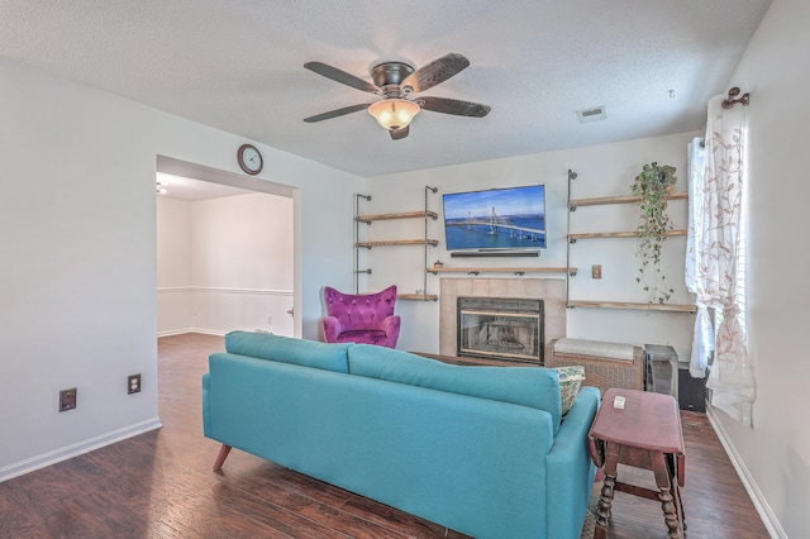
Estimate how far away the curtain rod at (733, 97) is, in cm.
218.5
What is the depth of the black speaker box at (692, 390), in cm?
325.2
